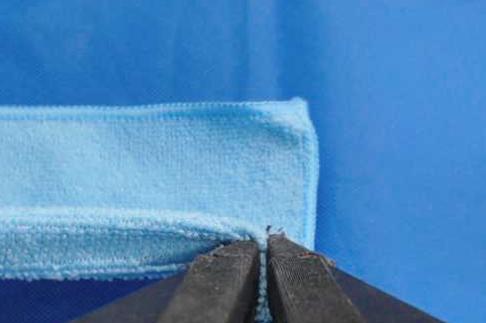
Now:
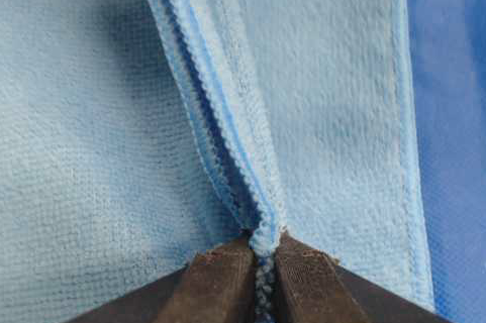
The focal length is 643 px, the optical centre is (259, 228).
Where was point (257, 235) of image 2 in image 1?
moved
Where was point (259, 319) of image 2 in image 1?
moved
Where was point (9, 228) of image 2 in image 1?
out of view
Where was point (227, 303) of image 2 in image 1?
on the gripper
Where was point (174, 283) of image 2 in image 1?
on the gripper
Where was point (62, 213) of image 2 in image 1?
out of view
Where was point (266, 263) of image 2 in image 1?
moved
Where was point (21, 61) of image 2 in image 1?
out of view
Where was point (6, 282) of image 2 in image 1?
out of view
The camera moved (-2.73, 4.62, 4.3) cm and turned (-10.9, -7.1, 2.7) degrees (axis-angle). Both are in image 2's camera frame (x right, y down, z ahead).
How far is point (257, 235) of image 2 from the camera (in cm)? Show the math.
In image 1: it moved, so can't triangulate
Depth by eye ≈ 13.5 cm
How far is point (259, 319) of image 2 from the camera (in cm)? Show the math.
In image 1: it moved, so can't triangulate
Depth by eye ≈ 13.8 cm
